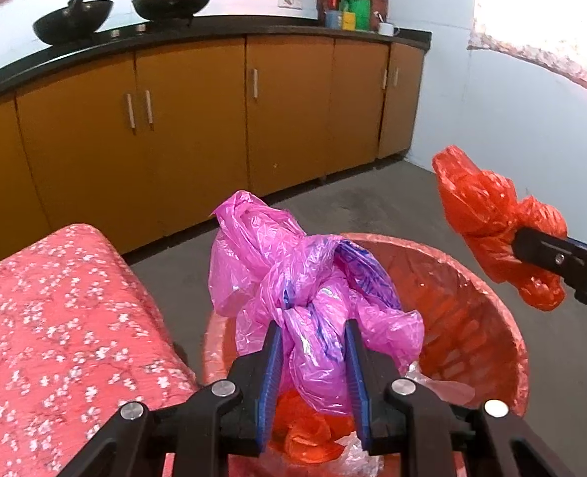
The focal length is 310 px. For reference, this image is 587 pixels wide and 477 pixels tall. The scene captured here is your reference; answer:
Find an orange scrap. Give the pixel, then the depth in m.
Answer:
(306, 427), 0.167 m

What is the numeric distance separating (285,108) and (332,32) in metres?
0.390

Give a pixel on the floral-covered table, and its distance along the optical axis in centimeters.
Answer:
(67, 327), 21.9 centimeters

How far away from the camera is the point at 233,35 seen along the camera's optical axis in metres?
0.838

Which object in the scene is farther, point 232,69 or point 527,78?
point 527,78

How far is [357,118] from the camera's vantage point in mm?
1394

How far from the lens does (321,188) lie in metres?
1.506

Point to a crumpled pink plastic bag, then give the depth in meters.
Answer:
(301, 277), 0.116 meters

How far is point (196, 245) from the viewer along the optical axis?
1.134 m

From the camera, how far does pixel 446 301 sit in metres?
0.308

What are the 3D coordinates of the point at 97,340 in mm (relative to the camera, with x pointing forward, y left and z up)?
(213, 170, -84)

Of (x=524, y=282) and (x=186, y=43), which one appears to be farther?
(x=186, y=43)

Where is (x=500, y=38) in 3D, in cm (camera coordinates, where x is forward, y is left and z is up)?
(104.8, -102.7, 105.2)

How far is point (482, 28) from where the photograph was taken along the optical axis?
109.9cm

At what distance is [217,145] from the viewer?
1030 millimetres

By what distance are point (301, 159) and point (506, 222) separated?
1.222 metres

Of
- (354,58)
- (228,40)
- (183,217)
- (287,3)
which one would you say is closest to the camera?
(228,40)

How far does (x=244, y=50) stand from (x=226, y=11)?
2.128ft

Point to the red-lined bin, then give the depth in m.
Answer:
(490, 307), 0.255 m

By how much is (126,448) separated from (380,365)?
7.2cm

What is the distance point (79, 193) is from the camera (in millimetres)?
774
